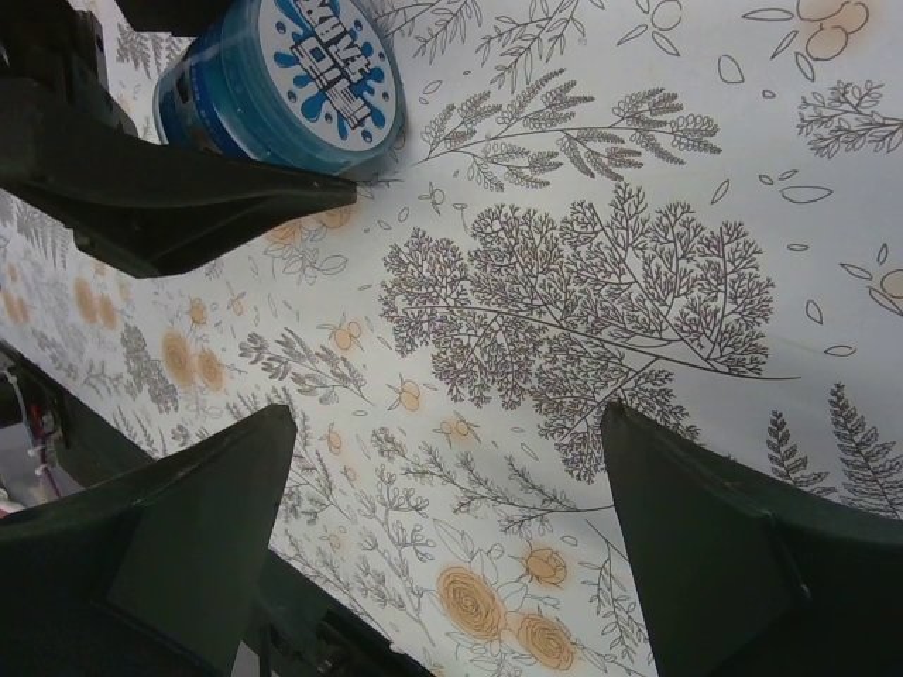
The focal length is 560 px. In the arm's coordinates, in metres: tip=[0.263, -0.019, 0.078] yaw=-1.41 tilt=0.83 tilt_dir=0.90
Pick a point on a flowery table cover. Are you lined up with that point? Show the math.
Flowery table cover: at (635, 203)
Where the gripper would land if lowered straight down: (560, 353)
Gap right in the picture ~ 0.023 m
Gap up in the picture ~ 0.054 m
Picture right, in the arm's axes = (cos(yaw), sin(yaw)) = (cos(-1.41), sin(-1.41)) = (0.160, -0.987)
Picture up, in the arm's axes = (-sin(yaw), cos(yaw)) = (0.987, 0.160)
Move = gap right * picture right + gap up * picture up = 0.023 * (0.160, -0.987) + 0.054 * (0.987, 0.160) = (0.057, -0.014) m
New position = tip + move = (0.263, -0.019) + (0.057, -0.014) = (0.320, -0.033) m
Distance to move = sqrt(0.057**2 + (-0.014)**2) = 0.059 m
Lined up (within 0.02 m)? 0.059 >= 0.02, so no
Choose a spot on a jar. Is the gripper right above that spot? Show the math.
Jar: at (289, 83)
Where the gripper would land if lowered straight down: (560, 353)
Gap right in the picture ~ -0.078 m
Gap up in the picture ~ 0.092 m
Picture right, in the arm's axes = (cos(yaw), sin(yaw)) = (cos(-1.41), sin(-1.41)) = (0.160, -0.987)
Picture up, in the arm's axes = (-sin(yaw), cos(yaw)) = (0.987, 0.160)
Move = gap right * picture right + gap up * picture up = -0.078 * (0.160, -0.987) + 0.092 * (0.987, 0.160) = (0.078, 0.092) m
New position = tip + move = (0.263, -0.019) + (0.078, 0.092) = (0.341, 0.073) m
Distance to move = sqrt(0.078**2 + 0.092**2) = 0.121 m
Lined up (within 0.02 m)? 0.121 >= 0.02, so no
